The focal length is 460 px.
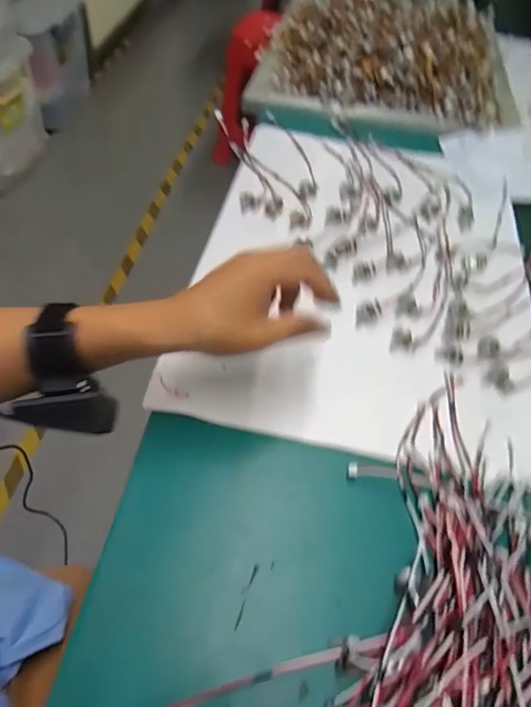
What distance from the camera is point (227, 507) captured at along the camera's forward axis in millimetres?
342

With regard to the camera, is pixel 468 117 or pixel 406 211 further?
pixel 468 117

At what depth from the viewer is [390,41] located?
723mm

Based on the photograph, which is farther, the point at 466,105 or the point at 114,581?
the point at 466,105

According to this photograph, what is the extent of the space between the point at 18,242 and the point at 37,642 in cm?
166.2

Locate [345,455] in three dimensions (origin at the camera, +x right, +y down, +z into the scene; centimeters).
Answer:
(6.5, 8.4, 37.6)

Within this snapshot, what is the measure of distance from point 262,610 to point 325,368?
208 mm

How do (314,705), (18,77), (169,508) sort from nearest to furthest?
1. (314,705)
2. (169,508)
3. (18,77)

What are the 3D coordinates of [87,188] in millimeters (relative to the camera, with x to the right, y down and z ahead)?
(-733, -676, 1891)

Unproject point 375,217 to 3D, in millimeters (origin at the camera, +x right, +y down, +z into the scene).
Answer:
(129, -160, 557)

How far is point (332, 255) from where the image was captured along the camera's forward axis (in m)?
0.51

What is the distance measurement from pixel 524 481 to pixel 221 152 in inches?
59.99

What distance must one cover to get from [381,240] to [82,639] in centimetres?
46.8

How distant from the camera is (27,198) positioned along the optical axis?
1.73m

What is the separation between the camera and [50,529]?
3.244 feet

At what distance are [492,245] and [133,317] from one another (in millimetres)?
431

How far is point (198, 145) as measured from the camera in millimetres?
1752

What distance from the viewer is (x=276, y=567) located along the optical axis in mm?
318

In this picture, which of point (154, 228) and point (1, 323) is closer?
point (1, 323)

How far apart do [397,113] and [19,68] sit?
138.3cm

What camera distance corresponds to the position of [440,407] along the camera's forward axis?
0.41 m

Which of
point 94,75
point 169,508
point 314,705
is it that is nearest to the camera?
point 314,705

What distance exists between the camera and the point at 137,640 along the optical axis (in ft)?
0.92
